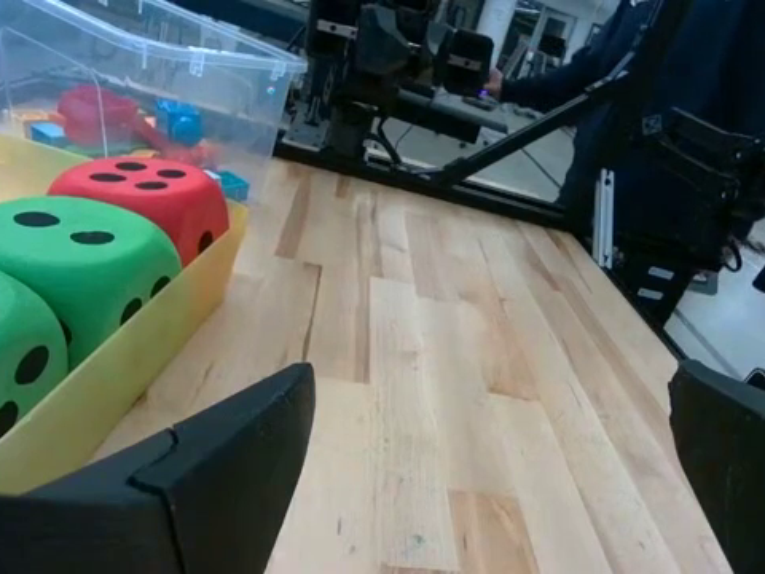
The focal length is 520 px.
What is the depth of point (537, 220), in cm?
78.1
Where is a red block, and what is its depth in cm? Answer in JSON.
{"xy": [160, 188], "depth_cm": 29.8}
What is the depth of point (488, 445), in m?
0.329
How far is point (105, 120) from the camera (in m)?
0.402
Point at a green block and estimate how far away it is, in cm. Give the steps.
Pixel: (82, 249)
Endpoints: (8, 203), (132, 313)
Size in the image = √((132 − 8)² + (313 − 203)²) = 166 px
Real size ≈ 7.9 cm
Depth = focal length × real size ÷ size in the image = 520 × 7.9 ÷ 166 = 24.7 cm
